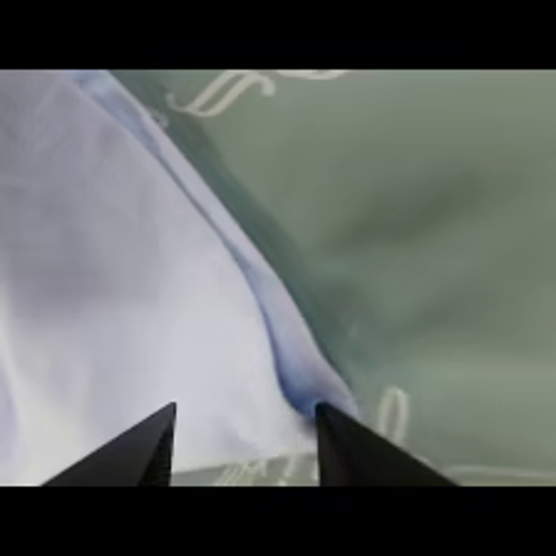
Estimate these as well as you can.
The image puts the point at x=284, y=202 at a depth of 16.3 cm.
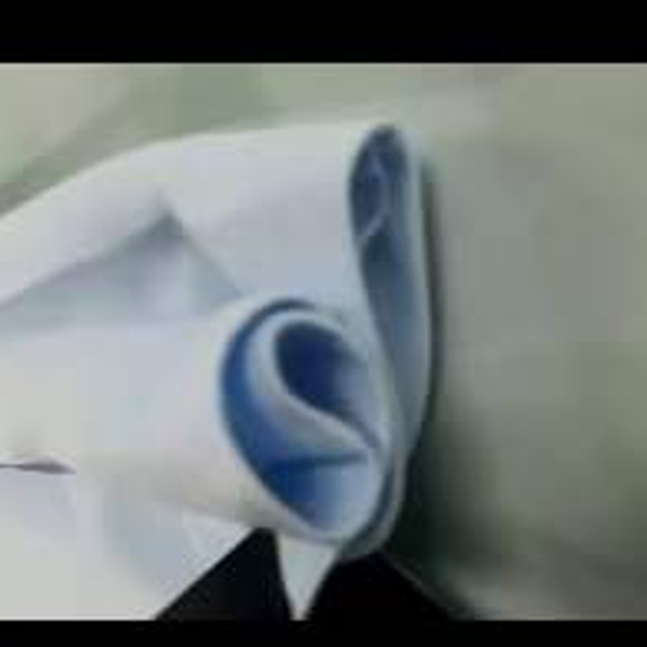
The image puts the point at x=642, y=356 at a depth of 11.7 cm.
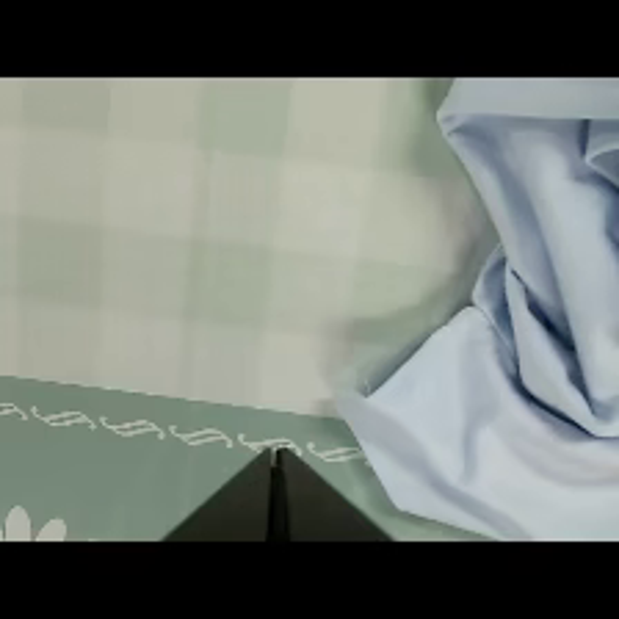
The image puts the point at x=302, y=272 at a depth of 31.8 cm.
